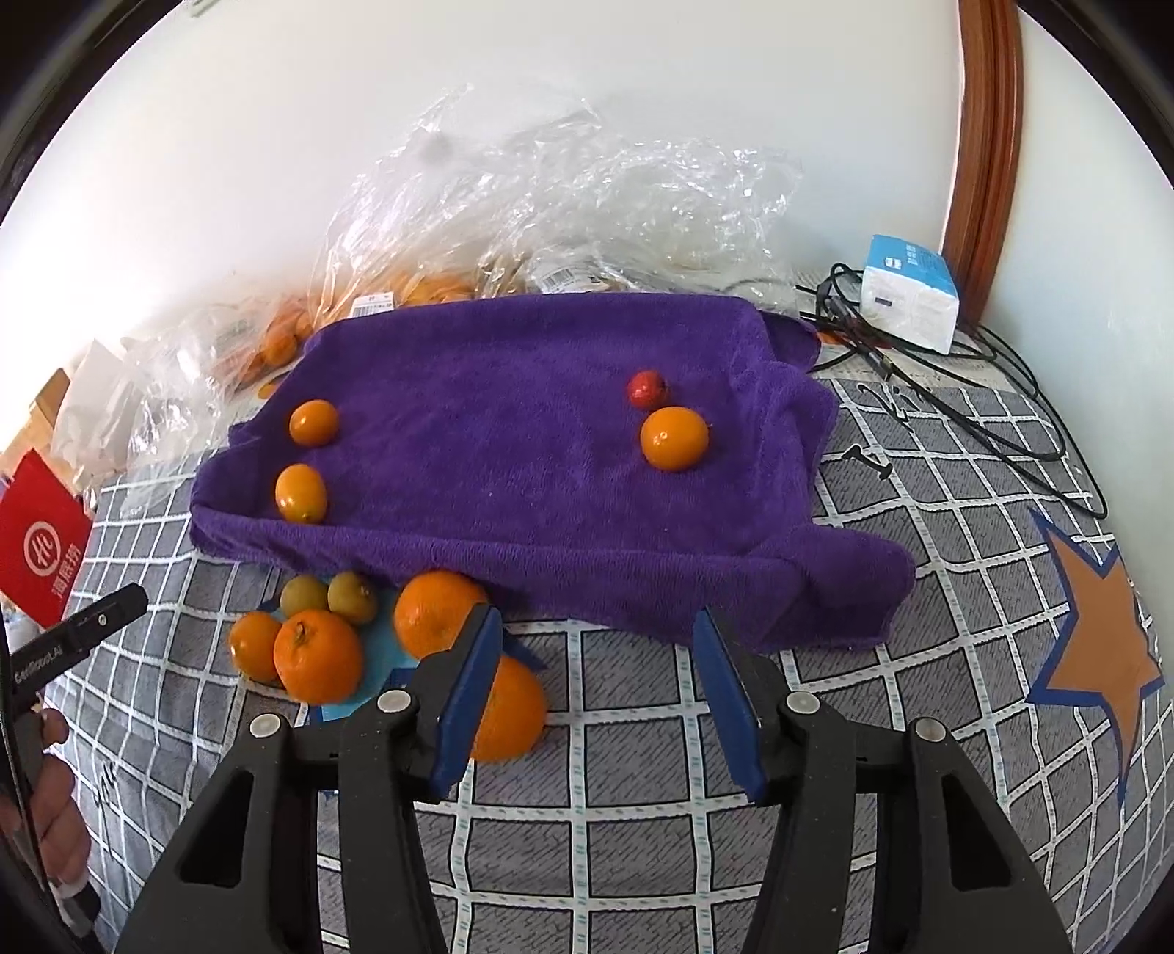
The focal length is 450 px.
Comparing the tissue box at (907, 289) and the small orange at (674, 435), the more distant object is the tissue box.
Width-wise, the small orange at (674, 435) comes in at 3.3 cm.
